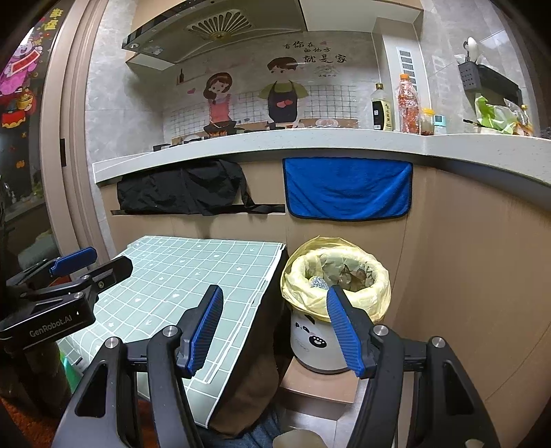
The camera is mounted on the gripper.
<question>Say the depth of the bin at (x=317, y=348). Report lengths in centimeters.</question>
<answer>46.0 centimeters</answer>
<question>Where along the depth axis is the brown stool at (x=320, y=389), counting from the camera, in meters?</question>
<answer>0.453 meters</answer>
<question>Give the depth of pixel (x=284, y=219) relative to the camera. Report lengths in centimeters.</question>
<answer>62.8 centimeters</answer>
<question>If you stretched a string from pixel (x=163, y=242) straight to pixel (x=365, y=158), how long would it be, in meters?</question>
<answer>0.739 meters</answer>
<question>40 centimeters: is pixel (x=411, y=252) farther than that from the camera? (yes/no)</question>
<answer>yes</answer>
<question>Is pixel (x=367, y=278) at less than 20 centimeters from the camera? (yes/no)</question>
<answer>no</answer>
